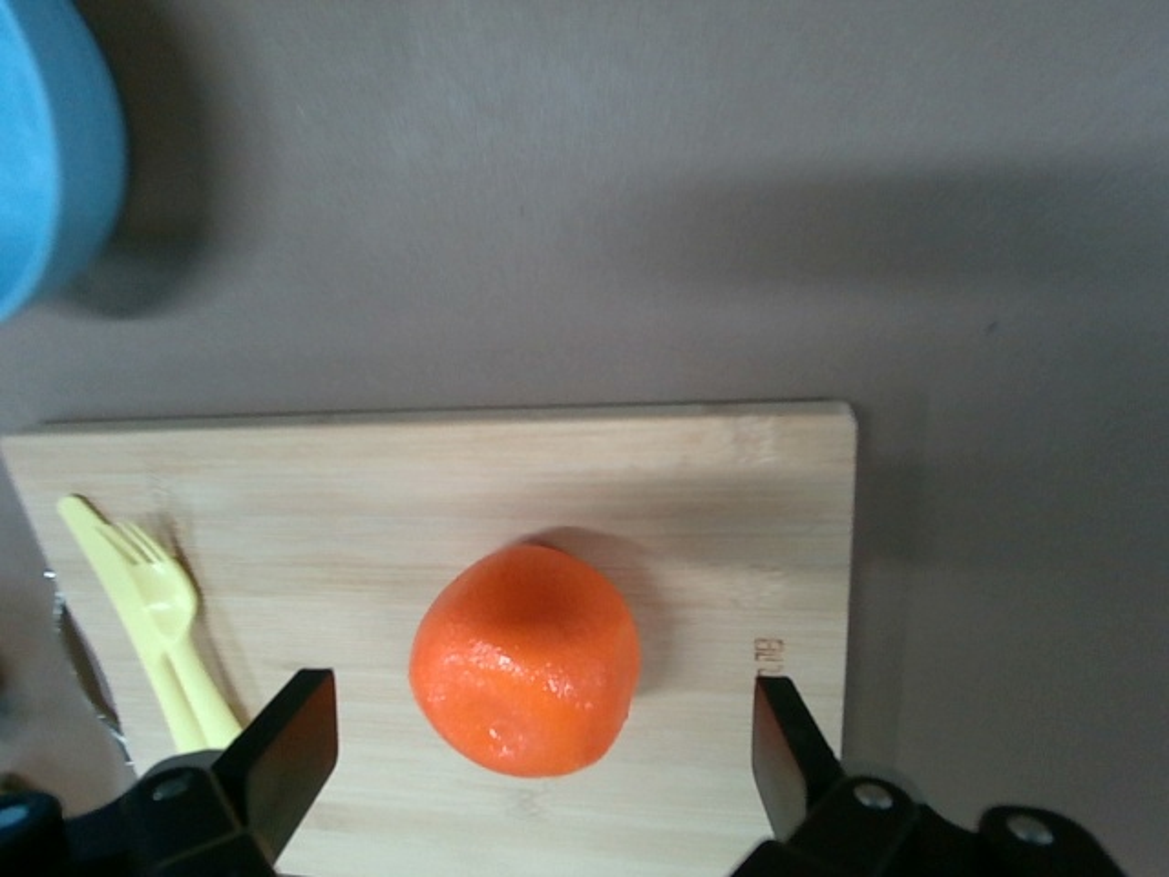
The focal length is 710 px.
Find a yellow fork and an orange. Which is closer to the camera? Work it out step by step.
Yellow fork: at (156, 603), depth ≈ 29.1 cm
Orange: at (525, 658), depth ≈ 20.7 cm
Comparison: 20.7 < 29.1
Closer to the camera: orange
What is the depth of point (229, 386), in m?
0.271
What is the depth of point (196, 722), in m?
0.314
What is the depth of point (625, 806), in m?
0.298
